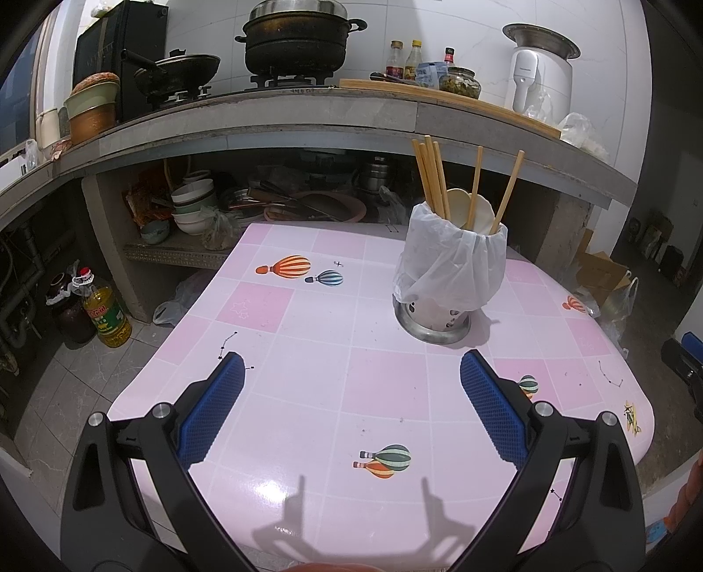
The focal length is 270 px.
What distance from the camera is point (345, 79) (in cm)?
36.7

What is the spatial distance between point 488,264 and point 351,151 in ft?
2.43

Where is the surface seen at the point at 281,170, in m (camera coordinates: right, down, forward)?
(-0.246, -0.373, 0.848)

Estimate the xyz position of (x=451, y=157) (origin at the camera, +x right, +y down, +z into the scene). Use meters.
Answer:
(0.186, -0.233, 0.453)

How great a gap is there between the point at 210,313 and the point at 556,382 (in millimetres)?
529

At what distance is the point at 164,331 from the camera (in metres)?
0.89

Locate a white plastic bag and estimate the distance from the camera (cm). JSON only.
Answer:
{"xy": [452, 268], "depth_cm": 28.2}

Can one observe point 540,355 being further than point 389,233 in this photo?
No

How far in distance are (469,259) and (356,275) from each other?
230mm

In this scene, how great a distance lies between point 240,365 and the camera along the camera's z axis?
0.345ft

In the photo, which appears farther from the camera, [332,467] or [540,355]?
[540,355]

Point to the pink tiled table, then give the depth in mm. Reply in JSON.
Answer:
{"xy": [307, 343], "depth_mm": 342}

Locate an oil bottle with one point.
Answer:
(103, 308)

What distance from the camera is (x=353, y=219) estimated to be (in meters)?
0.70

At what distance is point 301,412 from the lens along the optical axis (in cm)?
26.1

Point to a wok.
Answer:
[180, 73]

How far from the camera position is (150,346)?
0.82 m

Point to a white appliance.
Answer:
(538, 74)

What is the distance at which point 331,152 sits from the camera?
819mm

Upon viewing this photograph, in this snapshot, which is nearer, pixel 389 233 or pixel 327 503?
pixel 327 503

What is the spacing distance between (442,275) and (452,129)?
0.28 meters

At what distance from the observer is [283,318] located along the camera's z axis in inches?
14.75

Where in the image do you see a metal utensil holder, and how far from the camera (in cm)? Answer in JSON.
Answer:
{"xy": [433, 318], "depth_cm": 34.9}
